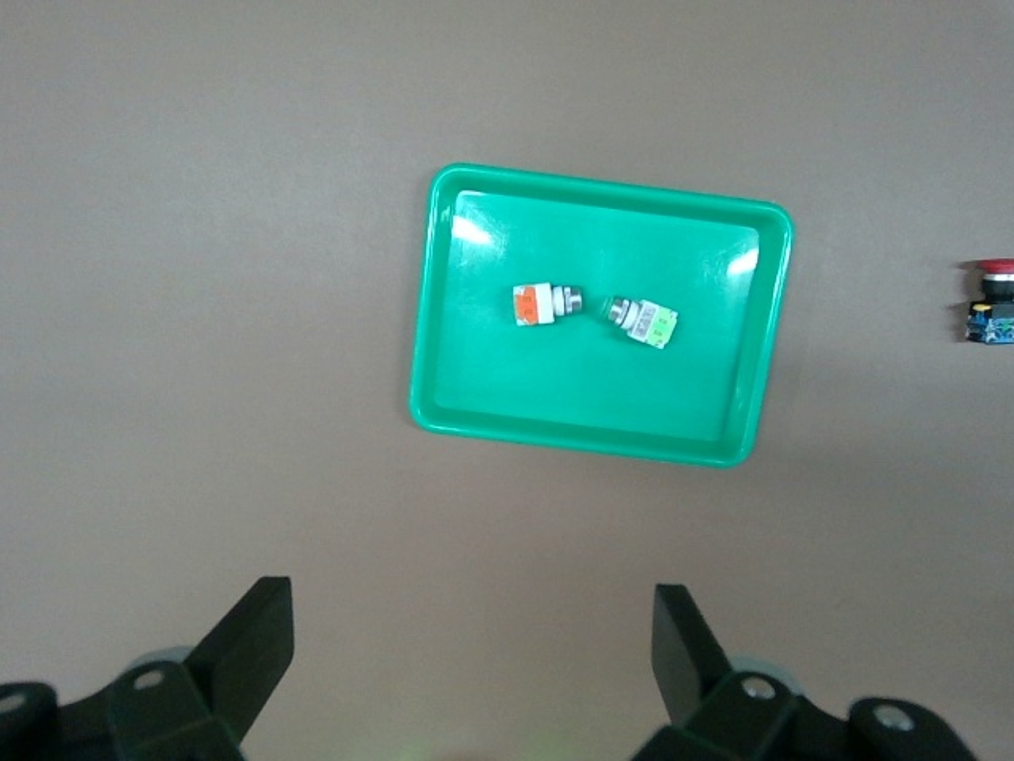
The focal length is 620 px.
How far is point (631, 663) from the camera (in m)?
0.669
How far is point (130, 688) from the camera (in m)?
0.101
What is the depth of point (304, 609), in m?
0.663
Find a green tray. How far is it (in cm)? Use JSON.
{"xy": [567, 384], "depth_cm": 61.5}
